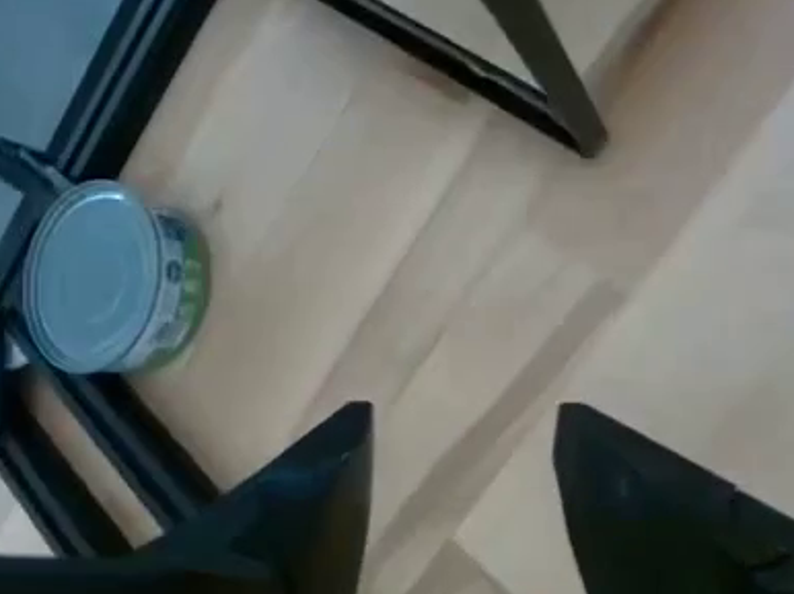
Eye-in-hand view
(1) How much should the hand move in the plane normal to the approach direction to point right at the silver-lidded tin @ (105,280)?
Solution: left by 0.129 m / down by 0.023 m
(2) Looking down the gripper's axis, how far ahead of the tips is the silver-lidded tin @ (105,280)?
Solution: 0.170 m
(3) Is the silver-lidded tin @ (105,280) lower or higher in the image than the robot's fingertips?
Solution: higher
